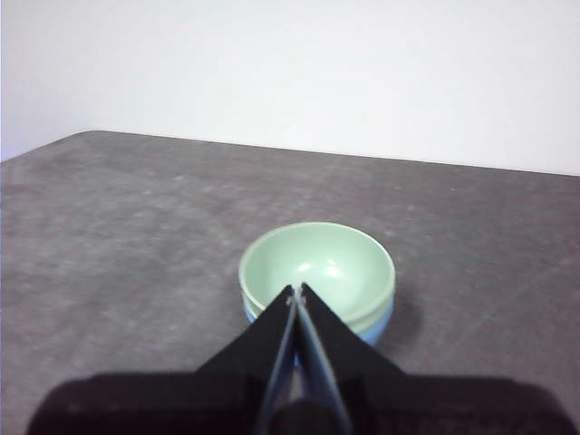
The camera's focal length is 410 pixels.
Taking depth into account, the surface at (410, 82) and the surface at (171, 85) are 501 millimeters apart.
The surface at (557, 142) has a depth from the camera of 678 millimeters.
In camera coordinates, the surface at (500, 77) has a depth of 660 millimeters.
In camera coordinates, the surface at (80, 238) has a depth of 585 millimeters.
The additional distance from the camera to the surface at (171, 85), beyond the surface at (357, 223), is 298 millimeters.
